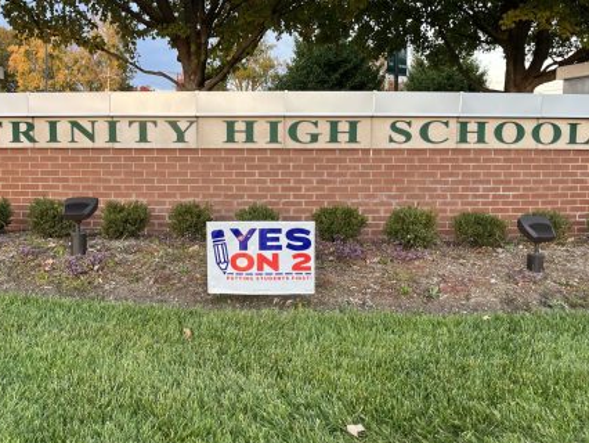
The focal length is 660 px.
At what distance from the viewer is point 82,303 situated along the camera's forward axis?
5.03 metres

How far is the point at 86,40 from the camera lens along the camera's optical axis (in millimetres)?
13667

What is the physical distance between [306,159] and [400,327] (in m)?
3.45

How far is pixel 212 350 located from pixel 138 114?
14.2ft

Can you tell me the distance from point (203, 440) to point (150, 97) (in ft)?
17.8

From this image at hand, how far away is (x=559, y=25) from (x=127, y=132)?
822 cm

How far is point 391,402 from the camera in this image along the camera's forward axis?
10.9 feet

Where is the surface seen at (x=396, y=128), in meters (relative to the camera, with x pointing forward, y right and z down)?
(7.71, 1.18, -1.09)

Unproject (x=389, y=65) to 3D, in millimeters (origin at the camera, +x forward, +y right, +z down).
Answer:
(19553, 2794, -4602)

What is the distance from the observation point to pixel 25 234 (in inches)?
289

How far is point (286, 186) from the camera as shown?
7.71 meters

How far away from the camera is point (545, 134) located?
312 inches

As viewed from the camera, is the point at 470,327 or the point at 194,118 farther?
the point at 194,118

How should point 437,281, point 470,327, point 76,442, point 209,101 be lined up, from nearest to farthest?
point 76,442 → point 470,327 → point 437,281 → point 209,101

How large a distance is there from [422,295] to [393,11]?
35.5ft

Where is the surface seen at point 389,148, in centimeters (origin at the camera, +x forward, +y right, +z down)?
(775, 110, -85)

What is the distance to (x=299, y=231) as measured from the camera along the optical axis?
520cm

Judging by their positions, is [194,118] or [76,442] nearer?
[76,442]

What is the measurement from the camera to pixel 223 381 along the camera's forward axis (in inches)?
139

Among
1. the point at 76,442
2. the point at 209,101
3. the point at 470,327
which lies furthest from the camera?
the point at 209,101

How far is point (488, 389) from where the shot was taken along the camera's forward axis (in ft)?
11.6

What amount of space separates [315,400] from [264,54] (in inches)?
1474
